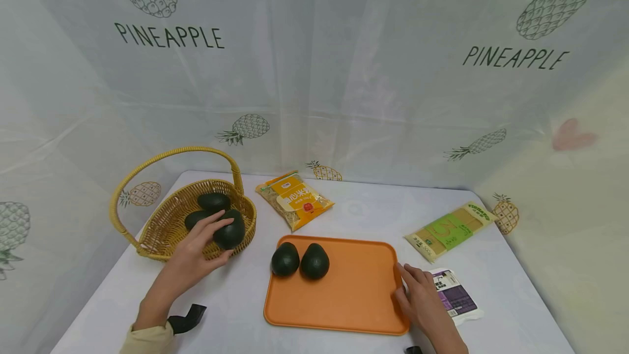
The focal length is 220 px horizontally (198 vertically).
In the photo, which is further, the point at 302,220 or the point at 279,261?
the point at 302,220

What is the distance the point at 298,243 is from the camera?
55.7 centimetres

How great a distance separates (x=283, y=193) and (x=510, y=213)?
26.05 inches

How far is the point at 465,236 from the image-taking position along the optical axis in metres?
0.603

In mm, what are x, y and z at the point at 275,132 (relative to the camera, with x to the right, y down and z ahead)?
(-102, -132, 598)

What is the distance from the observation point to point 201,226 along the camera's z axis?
0.410 meters

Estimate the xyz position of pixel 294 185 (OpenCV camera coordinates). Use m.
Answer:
(-0.059, 0.031, 0.680)

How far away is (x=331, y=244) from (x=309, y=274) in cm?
10.0

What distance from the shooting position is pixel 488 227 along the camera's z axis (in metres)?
0.632

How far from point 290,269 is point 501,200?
64.8 cm

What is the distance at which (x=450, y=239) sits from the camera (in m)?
0.593

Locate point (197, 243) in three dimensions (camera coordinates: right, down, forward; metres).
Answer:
(-0.196, 0.125, 0.378)

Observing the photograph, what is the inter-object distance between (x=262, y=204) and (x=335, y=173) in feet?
0.845

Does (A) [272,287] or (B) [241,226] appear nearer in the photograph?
(B) [241,226]

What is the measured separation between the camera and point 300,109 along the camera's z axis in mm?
530

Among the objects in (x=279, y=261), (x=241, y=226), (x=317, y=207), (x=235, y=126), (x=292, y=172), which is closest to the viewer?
(x=241, y=226)

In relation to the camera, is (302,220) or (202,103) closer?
(202,103)

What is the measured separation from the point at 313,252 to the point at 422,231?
30.7 cm

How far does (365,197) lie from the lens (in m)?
0.734

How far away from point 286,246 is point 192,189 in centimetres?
31.8

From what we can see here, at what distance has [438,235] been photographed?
1.967 feet

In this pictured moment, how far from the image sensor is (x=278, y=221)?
2.066 ft

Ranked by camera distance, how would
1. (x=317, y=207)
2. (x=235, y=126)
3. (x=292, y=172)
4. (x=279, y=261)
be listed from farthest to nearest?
(x=292, y=172) → (x=317, y=207) → (x=235, y=126) → (x=279, y=261)
